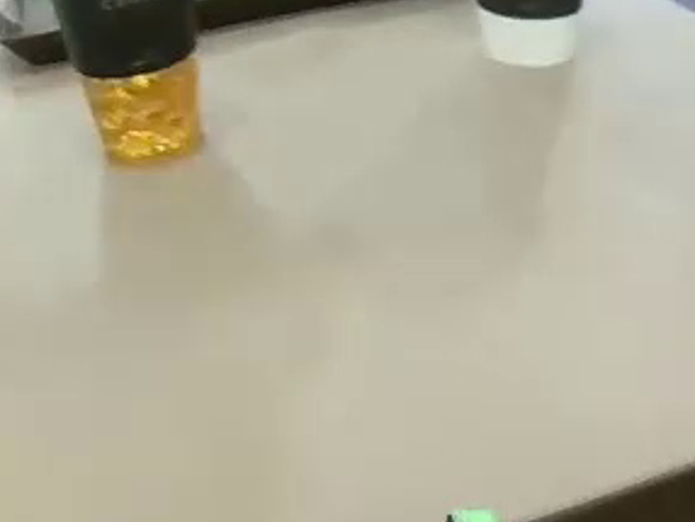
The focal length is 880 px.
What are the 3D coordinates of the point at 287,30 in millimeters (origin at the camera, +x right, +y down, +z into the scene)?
(-41, -164, 611)

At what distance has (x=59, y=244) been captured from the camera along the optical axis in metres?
0.396

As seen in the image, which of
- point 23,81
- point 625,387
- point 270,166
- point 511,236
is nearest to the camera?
point 625,387

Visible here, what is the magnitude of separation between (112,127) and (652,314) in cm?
28.2

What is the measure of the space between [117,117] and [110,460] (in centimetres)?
21.5

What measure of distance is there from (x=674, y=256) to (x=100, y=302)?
24.1 cm

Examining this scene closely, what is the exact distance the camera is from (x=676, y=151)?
0.429 meters

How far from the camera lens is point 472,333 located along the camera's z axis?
325 mm

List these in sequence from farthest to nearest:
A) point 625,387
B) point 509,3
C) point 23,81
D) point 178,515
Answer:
point 23,81
point 509,3
point 625,387
point 178,515

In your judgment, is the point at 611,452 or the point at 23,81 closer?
the point at 611,452

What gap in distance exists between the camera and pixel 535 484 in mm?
262

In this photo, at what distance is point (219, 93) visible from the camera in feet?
1.724

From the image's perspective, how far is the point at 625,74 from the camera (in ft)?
1.680

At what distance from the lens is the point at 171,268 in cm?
37.5

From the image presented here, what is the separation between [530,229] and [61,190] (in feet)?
0.778

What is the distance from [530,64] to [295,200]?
0.202 meters

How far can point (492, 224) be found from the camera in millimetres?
383

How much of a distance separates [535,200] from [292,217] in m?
0.111

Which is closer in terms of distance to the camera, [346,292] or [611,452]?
[611,452]

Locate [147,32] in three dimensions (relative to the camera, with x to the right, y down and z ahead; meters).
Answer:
(-0.096, -0.111, 0.411)

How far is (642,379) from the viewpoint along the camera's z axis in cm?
29.7

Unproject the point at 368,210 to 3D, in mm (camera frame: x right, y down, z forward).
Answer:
(10, -23, 401)
